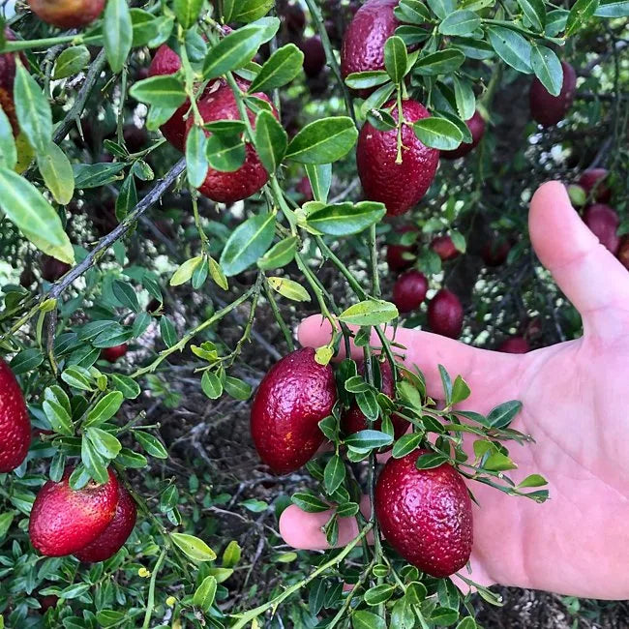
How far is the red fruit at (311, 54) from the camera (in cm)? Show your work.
Opposite edges: (311, 36), (316, 77)
Real span ≈ 2.6 cm
Span in pixels = √((316 − 311)² + (77 − 36)²) = 41 px
Focal length ≈ 770 px
Depth = focal length × real span / span in pixels = 770 × 2.6 / 41 = 48.8 cm
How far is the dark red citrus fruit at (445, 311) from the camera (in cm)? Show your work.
Opposite edges: (445, 288), (446, 337)
Real span ≈ 2.9 cm
Span in pixels = √((446 − 445)² + (337 − 288)²) = 49 px
Depth = focal length × real span / span in pixels = 770 × 2.9 / 49 = 45.6 cm
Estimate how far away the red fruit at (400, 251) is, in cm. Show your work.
Opposite edges: (405, 224), (396, 273)
Real span ≈ 3.0 cm
Span in pixels = √((405 − 396)² + (273 − 224)²) = 50 px
Depth = focal length × real span / span in pixels = 770 × 3.0 / 50 = 46.2 cm
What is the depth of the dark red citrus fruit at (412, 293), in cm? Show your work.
Opposite edges: (410, 269), (410, 312)
Real span ≈ 2.5 cm
Span in pixels = 312 − 269 = 43 px
Depth = focal length × real span / span in pixels = 770 × 2.5 / 43 = 44.8 cm
